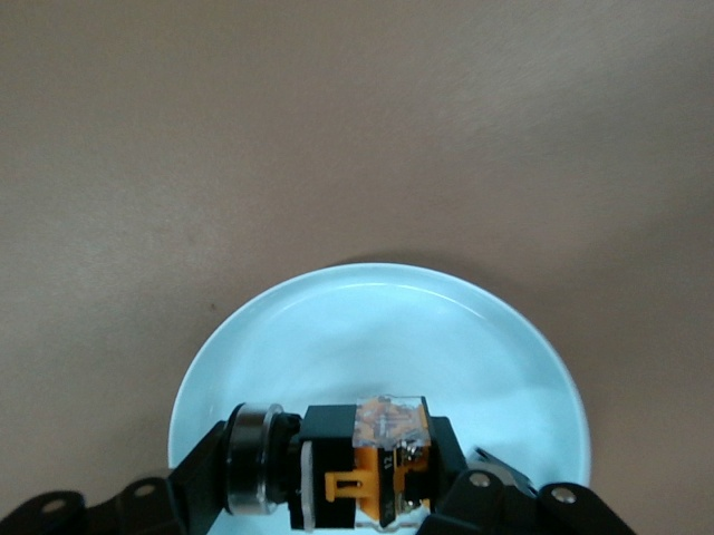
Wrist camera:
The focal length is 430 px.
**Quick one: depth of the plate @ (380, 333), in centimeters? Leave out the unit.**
19.8

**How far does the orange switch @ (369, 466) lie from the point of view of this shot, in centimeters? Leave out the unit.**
12.7

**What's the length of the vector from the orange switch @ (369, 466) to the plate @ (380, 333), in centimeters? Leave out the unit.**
7.7

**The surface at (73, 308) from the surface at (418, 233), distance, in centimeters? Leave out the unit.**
16.7

